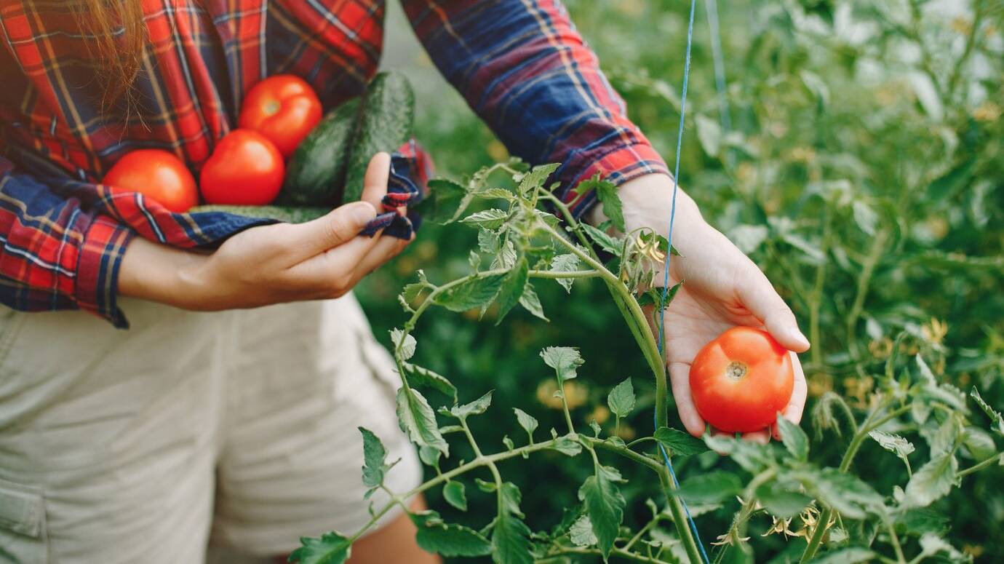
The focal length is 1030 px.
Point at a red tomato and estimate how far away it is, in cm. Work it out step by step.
Pixel: (742, 380)
Edges: (708, 423), (773, 338)
Span in the image = √((773 − 708)² + (423 − 338)²) = 107 px
Actual span ≈ 7.2 cm
Distance = focal length × actual span / span in the image = 1030 × 7.2 / 107 = 69.3 cm
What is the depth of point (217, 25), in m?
0.852
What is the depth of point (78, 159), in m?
0.857
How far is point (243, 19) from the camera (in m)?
0.867
